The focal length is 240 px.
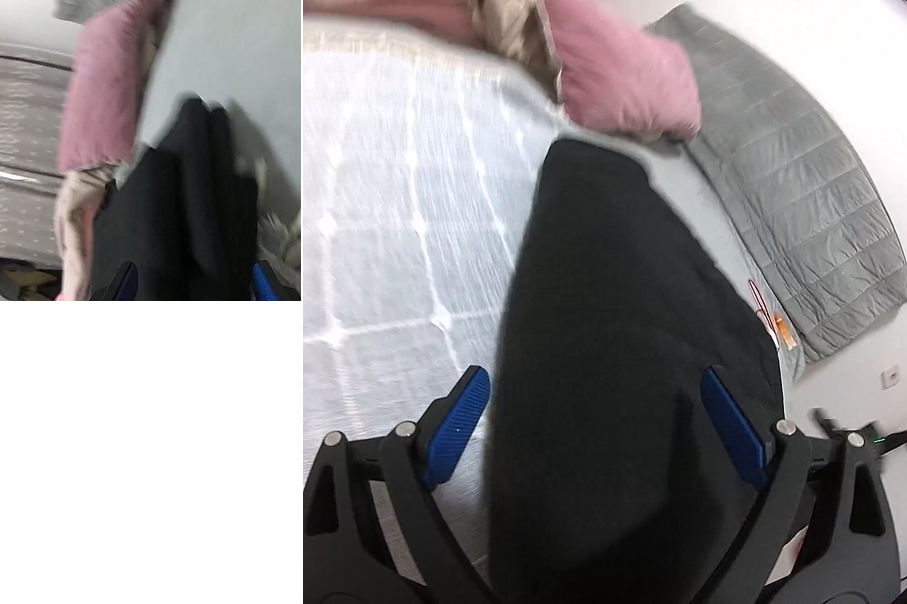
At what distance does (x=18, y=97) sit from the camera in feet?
7.262

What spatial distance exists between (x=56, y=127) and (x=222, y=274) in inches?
96.46

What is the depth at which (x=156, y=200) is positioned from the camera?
14.4 centimetres

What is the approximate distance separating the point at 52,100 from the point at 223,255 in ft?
8.218

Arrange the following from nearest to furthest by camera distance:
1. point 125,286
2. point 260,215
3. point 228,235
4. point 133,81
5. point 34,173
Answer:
point 125,286
point 228,235
point 260,215
point 133,81
point 34,173

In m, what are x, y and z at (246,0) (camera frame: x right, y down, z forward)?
(0.116, -0.217, 0.272)

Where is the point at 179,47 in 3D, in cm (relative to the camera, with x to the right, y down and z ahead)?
(5.3, -22.9, 50.2)

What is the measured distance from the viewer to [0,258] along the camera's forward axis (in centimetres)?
210.7

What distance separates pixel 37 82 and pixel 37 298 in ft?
6.960

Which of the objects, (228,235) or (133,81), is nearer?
(228,235)

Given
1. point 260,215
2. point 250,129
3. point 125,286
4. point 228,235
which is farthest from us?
point 250,129

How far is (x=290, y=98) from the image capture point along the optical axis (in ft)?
0.509

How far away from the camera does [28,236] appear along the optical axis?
7.299 ft

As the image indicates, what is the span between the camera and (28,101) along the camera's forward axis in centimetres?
224.6

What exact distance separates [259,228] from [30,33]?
7.991ft

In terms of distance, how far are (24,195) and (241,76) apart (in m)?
2.478

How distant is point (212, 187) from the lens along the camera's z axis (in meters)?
0.147

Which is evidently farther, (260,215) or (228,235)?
(260,215)

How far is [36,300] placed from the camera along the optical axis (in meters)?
1.863

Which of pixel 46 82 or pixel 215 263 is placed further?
pixel 46 82

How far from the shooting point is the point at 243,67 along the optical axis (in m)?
0.231

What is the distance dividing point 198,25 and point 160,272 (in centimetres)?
44.6

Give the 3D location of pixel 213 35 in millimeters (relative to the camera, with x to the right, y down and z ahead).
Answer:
(86, -182, 338)
